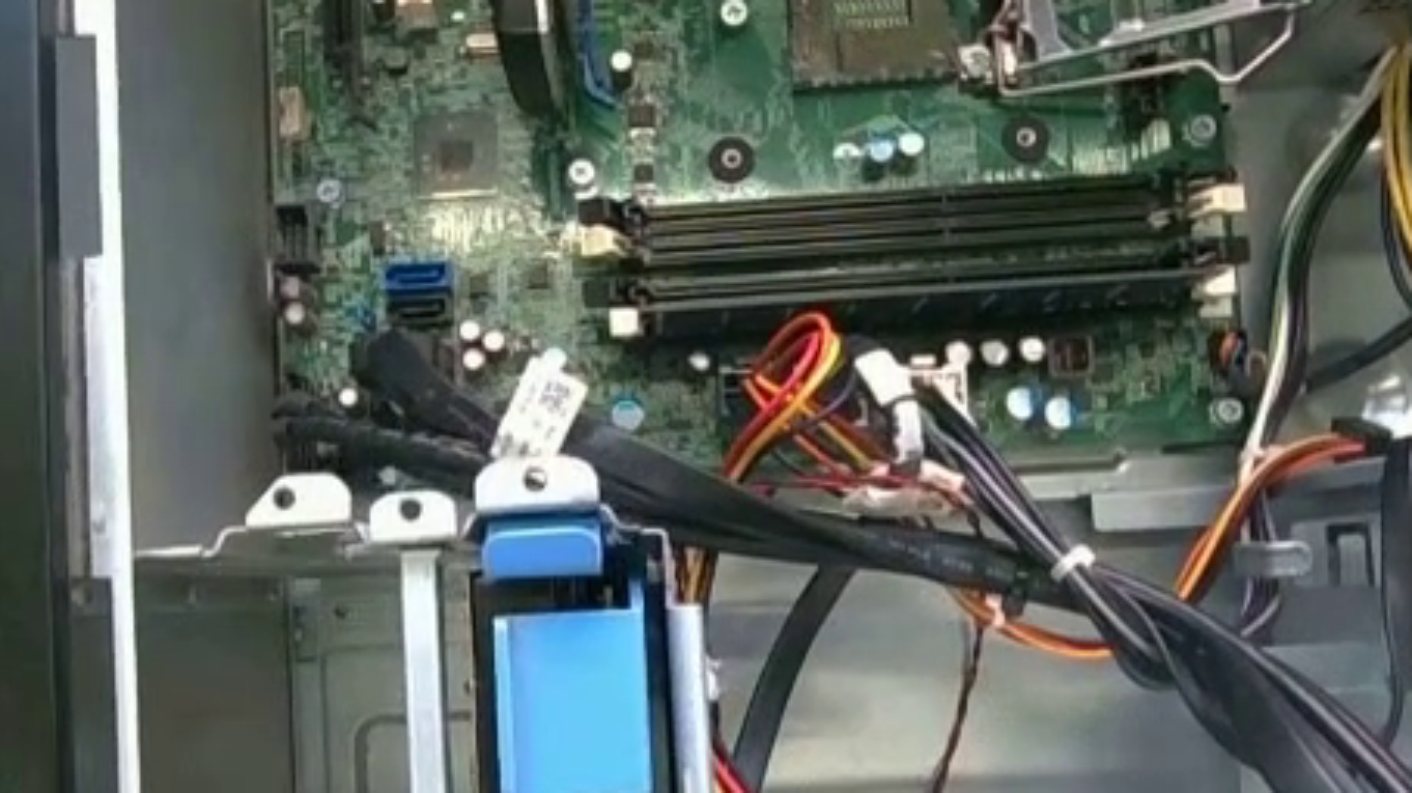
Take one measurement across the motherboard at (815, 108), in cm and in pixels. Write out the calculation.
True size ≈ 24.1 cm
Opposite edges: (275, 108), (1220, 108)
Size in pixels = 1220 - 275 = 945 px
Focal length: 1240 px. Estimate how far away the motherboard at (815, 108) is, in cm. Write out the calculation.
Distance = focal length · true size / size in pixels = 1240 · 24.1 / 945 = 31.6 cm
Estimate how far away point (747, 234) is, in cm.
30.8
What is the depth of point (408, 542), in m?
0.175
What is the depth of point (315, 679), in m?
0.331
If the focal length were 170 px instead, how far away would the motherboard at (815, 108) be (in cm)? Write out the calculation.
Distance = focal length · true size / size in pixels = 170 · 24.1 / 945 = 4.3 cm
